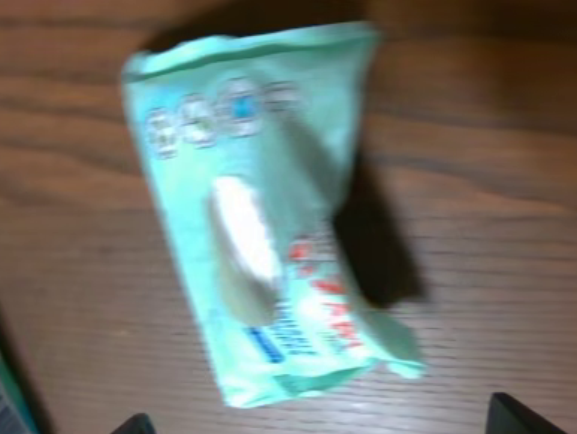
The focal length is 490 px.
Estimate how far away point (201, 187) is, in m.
0.136
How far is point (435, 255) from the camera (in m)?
0.164
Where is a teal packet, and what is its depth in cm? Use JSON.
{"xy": [241, 104], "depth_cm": 12.3}
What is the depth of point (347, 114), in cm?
12.7
